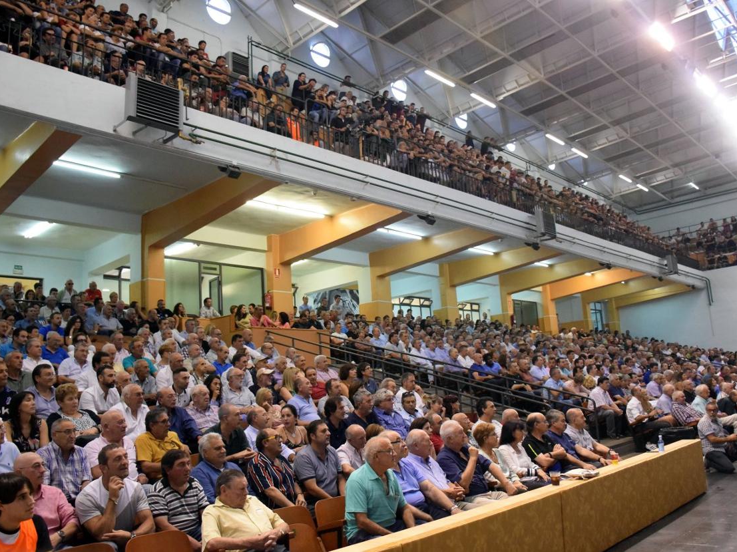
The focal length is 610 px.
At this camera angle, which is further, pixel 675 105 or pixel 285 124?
pixel 675 105

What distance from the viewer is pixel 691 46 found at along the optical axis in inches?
675

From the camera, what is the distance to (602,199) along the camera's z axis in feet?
91.9

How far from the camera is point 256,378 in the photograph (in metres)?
7.04

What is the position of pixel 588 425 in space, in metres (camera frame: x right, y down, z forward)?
(3.60, 2.45, 9.90)

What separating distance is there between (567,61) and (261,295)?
10758 millimetres

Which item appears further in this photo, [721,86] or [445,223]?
[721,86]

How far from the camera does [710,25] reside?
53.9 feet

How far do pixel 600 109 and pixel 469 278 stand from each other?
7.24 metres

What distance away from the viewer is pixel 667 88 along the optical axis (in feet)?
63.0

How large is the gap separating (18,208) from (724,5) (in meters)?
16.2

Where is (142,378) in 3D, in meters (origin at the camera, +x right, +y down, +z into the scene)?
(-2.34, 1.06, 6.30)

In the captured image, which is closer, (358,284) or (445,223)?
(445,223)

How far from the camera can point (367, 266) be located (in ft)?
57.5

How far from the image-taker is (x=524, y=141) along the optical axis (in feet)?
76.3

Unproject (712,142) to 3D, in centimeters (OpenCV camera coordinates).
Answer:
(1317, -512, 2323)

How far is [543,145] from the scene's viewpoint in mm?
23622

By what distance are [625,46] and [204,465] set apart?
17017 mm

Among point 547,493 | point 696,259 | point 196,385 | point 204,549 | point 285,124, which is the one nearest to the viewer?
point 204,549

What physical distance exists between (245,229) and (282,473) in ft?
31.8

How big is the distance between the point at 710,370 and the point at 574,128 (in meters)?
10.1

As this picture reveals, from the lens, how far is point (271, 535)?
3.42m

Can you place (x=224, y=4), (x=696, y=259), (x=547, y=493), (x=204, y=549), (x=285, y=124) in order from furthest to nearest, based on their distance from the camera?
1. (x=696, y=259)
2. (x=224, y=4)
3. (x=285, y=124)
4. (x=547, y=493)
5. (x=204, y=549)
